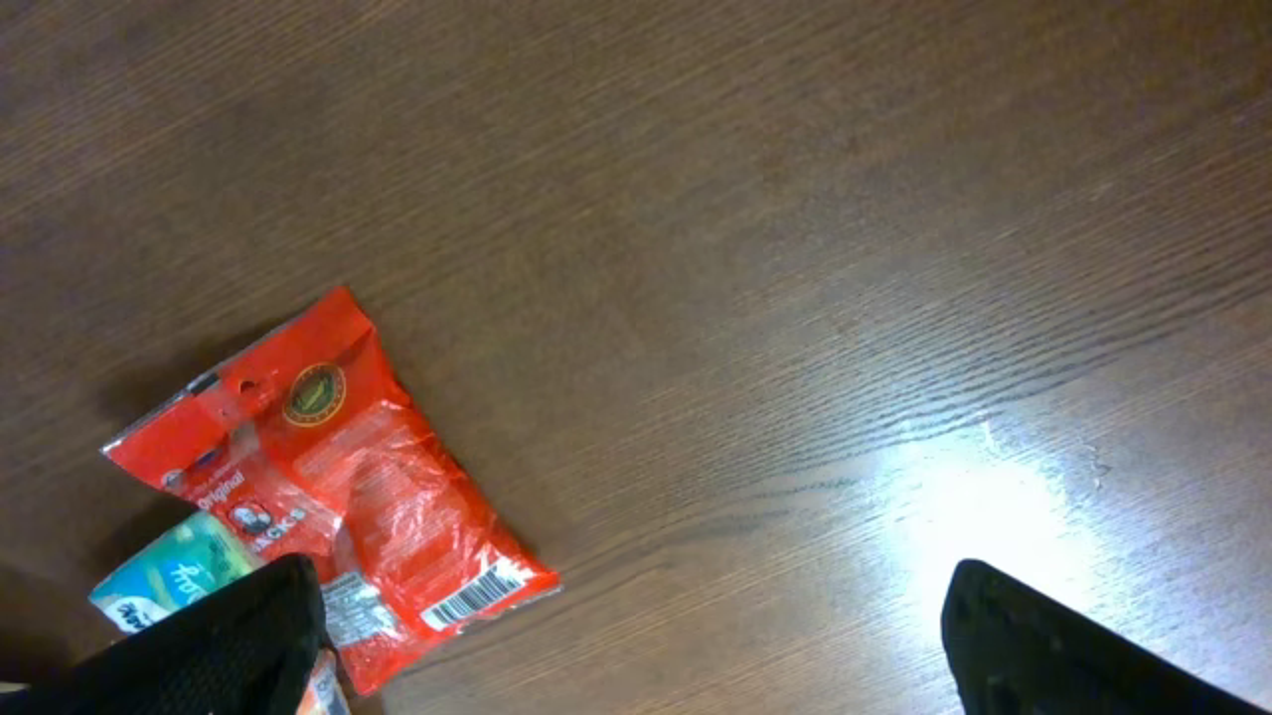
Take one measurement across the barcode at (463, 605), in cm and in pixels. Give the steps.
Physical size: about 4.3 cm
Edge pixels: (433, 626), (513, 572)
Size in pixels = sqrt((513 - 433)^2 + (626 - 572)^2) = 97 px
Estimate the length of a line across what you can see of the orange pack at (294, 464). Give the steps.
Physical size: about 15.4 cm
Edge pixels: (221, 364), (428, 648)
Size in pixels = sqrt((428 - 221)^2 + (648 - 364)^2) = 351 px
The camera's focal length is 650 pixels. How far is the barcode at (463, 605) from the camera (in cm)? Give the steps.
Distance from the camera = focal length * physical size / size in pixels = 650 * 4.3 / 97 = 28.8 cm
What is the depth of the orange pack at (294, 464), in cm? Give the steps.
Distance from the camera = focal length * physical size / size in pixels = 650 * 15.4 / 351 = 28.5 cm
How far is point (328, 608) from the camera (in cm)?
28.2
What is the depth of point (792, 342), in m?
0.30
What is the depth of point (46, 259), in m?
0.28
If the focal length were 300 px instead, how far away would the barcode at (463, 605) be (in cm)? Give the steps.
Distance from the camera = focal length * physical size / size in pixels = 300 * 4.3 / 97 = 13.3 cm
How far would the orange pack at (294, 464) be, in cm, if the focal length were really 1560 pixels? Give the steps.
Distance from the camera = focal length * physical size / size in pixels = 1560 * 15.4 / 351 = 68.4 cm
